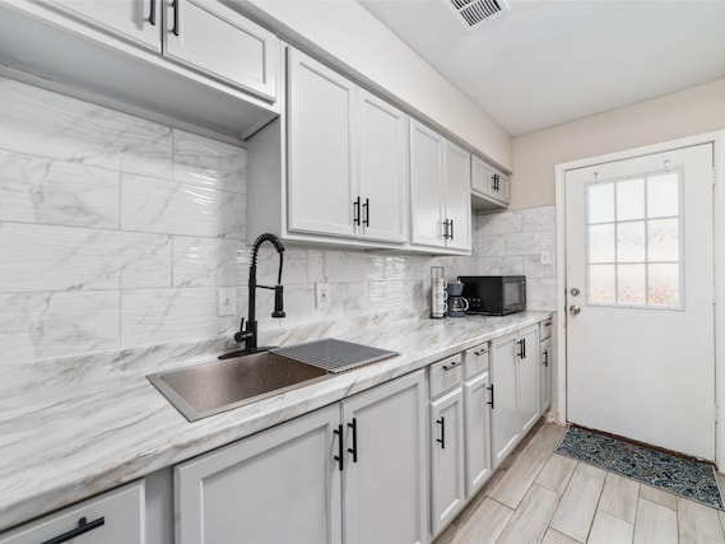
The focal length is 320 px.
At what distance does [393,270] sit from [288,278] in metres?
0.83

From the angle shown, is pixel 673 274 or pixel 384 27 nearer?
pixel 384 27

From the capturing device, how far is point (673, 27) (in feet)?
5.36

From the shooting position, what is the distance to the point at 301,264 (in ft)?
5.48

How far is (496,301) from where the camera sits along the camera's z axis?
248 cm

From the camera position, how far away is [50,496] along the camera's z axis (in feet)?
1.75

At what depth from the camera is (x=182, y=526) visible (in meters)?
0.69

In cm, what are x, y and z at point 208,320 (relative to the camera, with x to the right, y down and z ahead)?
(-63, 20, 135)

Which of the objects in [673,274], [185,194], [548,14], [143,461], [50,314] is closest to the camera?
[143,461]

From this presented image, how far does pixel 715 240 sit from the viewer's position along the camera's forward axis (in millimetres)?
2007

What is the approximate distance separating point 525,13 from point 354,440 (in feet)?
6.65

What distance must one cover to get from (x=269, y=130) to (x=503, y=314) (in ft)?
6.79

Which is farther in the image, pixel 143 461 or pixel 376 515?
pixel 376 515

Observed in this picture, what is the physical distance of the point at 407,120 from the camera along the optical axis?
5.98ft

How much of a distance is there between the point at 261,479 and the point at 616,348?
2659 millimetres

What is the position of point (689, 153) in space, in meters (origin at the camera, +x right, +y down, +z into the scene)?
(2.18, -0.79, 2.11)

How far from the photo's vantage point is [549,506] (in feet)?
5.54

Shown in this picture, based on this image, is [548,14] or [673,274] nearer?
[548,14]

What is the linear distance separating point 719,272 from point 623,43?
151 cm

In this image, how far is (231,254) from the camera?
1429 millimetres

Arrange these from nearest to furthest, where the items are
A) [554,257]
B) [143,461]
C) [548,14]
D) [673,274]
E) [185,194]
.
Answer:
[143,461] → [185,194] → [548,14] → [673,274] → [554,257]

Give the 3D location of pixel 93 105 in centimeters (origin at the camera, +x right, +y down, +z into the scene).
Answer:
(-90, -56, 111)

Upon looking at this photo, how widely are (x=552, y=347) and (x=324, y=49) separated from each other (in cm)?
268
